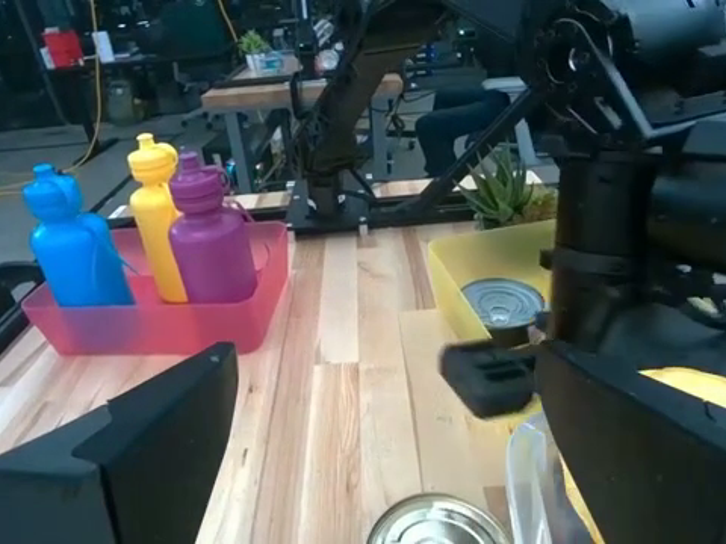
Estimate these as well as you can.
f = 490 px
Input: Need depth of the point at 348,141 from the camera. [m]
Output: 0.632 m
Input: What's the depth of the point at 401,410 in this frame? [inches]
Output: 16.6 in
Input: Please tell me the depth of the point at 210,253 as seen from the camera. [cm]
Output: 44.9 cm
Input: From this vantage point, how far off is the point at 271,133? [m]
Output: 2.759 m
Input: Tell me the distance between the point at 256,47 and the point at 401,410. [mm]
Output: 2245 mm
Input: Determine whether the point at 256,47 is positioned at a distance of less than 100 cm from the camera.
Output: no
